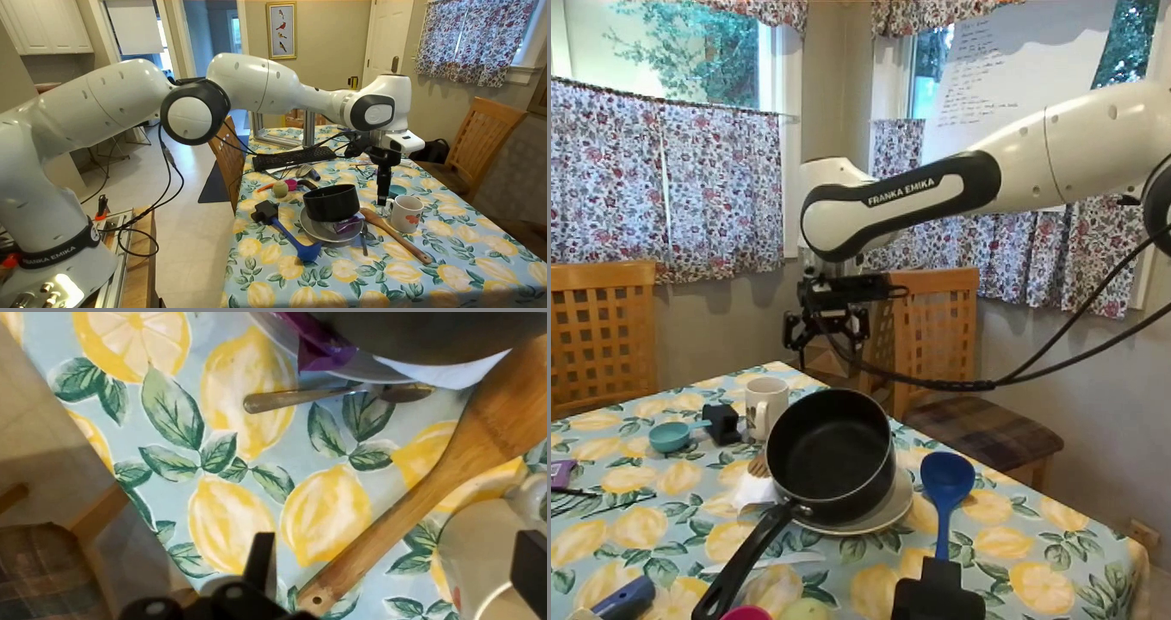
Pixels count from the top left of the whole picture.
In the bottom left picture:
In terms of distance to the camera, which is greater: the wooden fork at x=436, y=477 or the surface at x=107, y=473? surface at x=107, y=473
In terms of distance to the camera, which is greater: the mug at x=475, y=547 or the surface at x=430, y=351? mug at x=475, y=547
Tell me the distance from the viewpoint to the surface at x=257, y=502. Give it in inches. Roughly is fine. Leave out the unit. 13
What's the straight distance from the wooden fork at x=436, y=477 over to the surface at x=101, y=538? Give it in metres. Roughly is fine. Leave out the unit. 1.17
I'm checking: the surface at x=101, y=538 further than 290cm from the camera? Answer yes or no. No
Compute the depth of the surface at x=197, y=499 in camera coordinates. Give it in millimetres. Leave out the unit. 348
